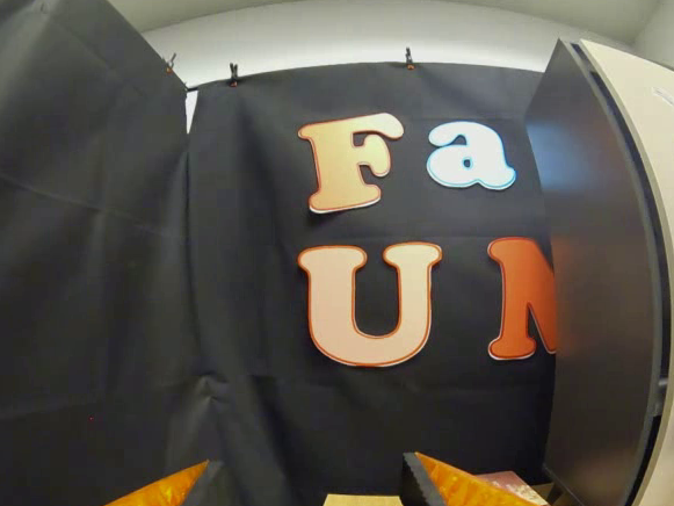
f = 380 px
1. Which is further off, the spot at pixel (229, 26) or the spot at pixel (121, 484)? Reply in plain English.
The spot at pixel (229, 26) sits farther back.
2. What is the direct line distance between the spot at pixel (121, 484) and the spot at pixel (66, 344)? Roughly is fine. Reply in plain English.
I get 33 cm.
3. Taking depth into account, what's the distance between the spot at pixel (229, 26) and the spot at pixel (487, 293)? Roughly is fine. Reply in plain English.
Estimated: 203 cm.
4. Checking: how far is the spot at pixel (487, 293) from my camera right now? Roughly is fine. Reply in plain English.
I'd estimate 83 cm.
5. Depth estimate for the spot at pixel (66, 344), please. Roughly is fine. Reply in plain English.
The depth is 47 cm.
